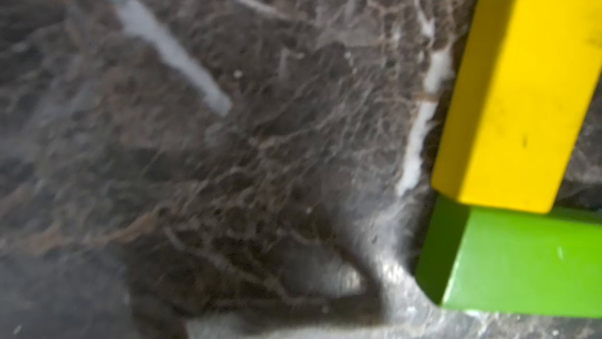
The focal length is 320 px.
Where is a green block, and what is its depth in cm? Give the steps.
Pixel: (499, 261)
Opposite edges: (522, 313), (532, 213)
Apparent size = √((532 − 522)² + (313 − 213)²) = 100 px
True size ≈ 2.9 cm
Depth = focal length × true size / apparent size = 320 × 2.9 / 100 = 9.3 cm
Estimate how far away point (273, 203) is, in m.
0.089
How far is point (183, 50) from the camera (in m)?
0.075
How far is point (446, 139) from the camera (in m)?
0.089
